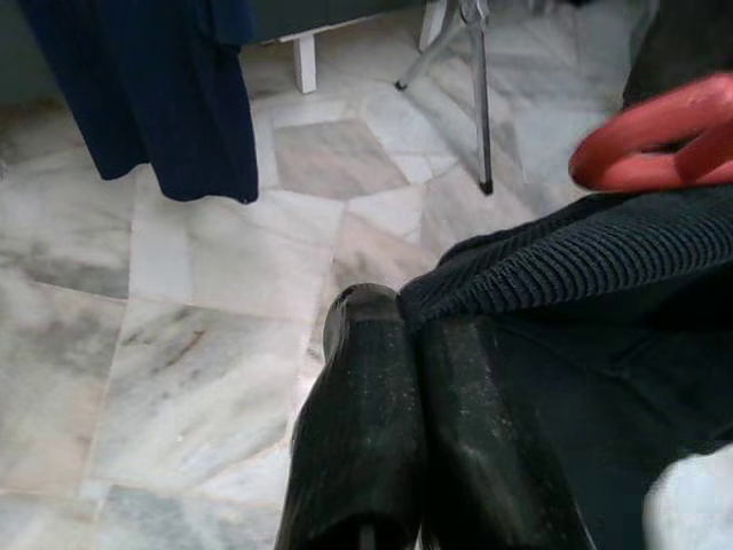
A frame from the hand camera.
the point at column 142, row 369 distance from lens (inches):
31.1
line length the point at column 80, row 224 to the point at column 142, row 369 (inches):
14.1
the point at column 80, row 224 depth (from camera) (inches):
36.5
